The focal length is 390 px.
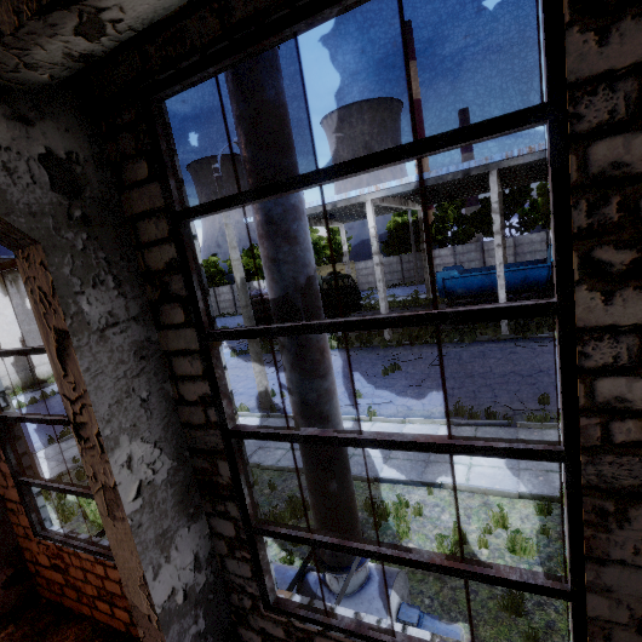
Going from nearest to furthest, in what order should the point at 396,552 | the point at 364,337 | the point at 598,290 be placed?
the point at 598,290
the point at 396,552
the point at 364,337

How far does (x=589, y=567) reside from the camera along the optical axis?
251 centimetres

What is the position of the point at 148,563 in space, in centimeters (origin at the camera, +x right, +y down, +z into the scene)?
(-157, 221, 341)

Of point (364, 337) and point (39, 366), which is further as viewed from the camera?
point (39, 366)

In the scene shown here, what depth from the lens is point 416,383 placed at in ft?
48.3

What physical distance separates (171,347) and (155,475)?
1216 mm

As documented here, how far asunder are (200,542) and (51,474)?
11.6m

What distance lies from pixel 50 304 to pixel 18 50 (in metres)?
1.66

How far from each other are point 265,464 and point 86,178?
876cm

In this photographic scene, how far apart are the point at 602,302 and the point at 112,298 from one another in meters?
3.58

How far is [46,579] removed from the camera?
6231 mm

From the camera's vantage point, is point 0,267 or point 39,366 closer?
point 0,267

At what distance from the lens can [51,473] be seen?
40.8 ft

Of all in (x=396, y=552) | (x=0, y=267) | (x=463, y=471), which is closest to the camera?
(x=396, y=552)

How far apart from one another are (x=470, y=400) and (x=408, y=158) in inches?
454

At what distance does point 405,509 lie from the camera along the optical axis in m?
7.77

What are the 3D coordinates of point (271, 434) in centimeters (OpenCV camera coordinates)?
(-44, 103, 345)

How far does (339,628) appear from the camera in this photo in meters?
3.64

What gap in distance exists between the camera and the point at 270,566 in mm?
4197

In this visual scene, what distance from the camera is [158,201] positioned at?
336cm

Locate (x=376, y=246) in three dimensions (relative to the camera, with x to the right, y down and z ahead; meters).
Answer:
(2.97, -3.97, 21.12)

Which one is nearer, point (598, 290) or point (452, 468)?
point (598, 290)

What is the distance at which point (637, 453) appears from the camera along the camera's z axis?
2252 millimetres
